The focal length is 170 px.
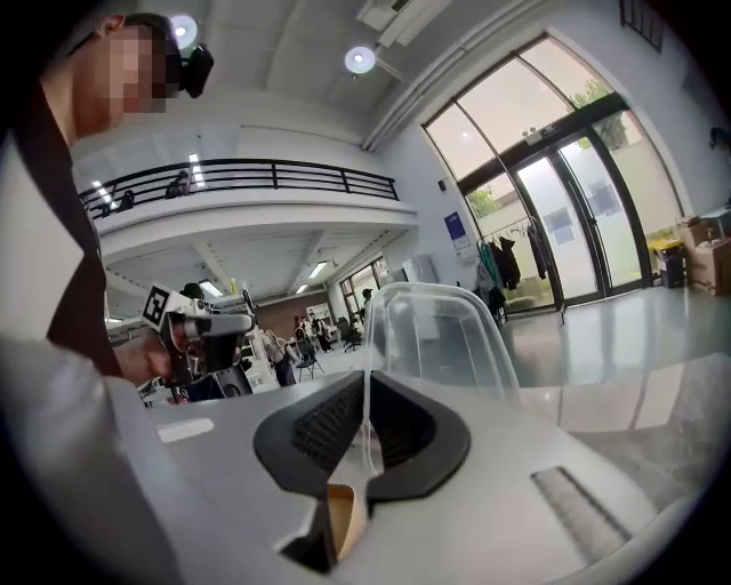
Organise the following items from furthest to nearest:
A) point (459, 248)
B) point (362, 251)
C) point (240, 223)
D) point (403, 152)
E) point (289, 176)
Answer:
point (362, 251) > point (403, 152) > point (459, 248) > point (289, 176) > point (240, 223)

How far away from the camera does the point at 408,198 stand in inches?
137.39

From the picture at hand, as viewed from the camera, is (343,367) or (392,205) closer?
(392,205)

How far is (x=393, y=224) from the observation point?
308.5cm

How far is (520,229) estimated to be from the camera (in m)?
2.108

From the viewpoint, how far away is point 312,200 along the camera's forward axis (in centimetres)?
214.3

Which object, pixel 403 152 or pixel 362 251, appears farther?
pixel 362 251

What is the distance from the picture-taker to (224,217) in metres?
1.547

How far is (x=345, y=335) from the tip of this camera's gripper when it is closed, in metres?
5.404

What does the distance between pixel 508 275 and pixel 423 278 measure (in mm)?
1487

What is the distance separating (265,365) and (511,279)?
338.6 centimetres

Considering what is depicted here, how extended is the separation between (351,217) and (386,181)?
1.855 m

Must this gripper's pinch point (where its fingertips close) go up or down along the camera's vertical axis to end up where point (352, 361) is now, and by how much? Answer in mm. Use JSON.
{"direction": "down", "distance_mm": 1771}

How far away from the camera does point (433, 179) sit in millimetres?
2943

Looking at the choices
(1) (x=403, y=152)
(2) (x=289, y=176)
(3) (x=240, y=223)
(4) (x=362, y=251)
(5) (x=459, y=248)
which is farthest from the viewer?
(4) (x=362, y=251)

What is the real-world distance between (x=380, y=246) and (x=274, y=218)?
9.691ft

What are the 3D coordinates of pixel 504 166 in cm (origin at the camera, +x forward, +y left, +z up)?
(203.9, -219.1, 197.7)

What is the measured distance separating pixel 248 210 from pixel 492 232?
3595 millimetres

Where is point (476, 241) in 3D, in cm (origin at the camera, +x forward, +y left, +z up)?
(259.8, -180.4, 76.9)

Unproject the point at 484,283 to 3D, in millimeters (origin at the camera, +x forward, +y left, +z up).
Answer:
(2481, -1847, 50)

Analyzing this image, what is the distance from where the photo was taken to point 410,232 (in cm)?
366.2

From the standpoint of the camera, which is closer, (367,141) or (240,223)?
(240,223)

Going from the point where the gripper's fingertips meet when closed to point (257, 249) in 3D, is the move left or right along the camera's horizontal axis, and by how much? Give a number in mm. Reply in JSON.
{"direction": "left", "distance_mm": 2045}

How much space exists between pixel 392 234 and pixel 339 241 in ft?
4.135

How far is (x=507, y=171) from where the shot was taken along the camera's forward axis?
2.035 m

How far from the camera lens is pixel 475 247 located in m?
2.634

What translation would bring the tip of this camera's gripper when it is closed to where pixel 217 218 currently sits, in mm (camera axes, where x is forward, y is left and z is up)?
(1396, 1726, 829)
